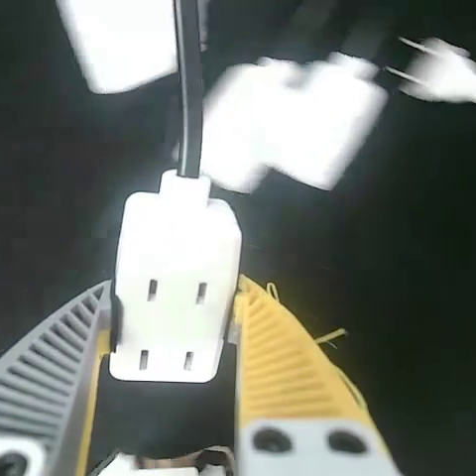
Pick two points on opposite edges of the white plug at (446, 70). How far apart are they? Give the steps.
Physical span ≈ 2.6 cm
Opposite edges: (443, 100), (450, 44)
Span in the image = √((450 - 443)² + (100 - 44)²) = 56 px
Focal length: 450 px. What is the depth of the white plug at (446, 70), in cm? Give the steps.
Depth = focal length · physical span / span in the image = 450 · 2.6 / 56 = 20.9 cm
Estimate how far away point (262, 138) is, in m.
0.191
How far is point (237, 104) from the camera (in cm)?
21.0
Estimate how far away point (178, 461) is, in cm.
26.5
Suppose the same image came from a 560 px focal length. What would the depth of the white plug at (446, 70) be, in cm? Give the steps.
Depth = focal length · physical span / span in the image = 560 · 2.6 / 56 = 26.0 cm
